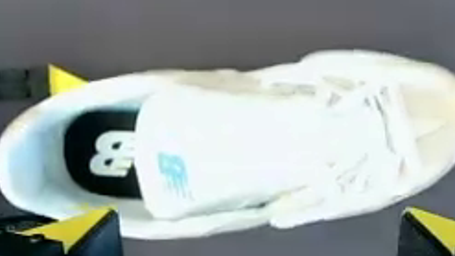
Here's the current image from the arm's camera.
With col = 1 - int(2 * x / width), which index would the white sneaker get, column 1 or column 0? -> column 0
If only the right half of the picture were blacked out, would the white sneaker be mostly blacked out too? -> yes
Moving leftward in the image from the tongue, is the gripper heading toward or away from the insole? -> toward
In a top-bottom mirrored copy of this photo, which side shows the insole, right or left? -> left
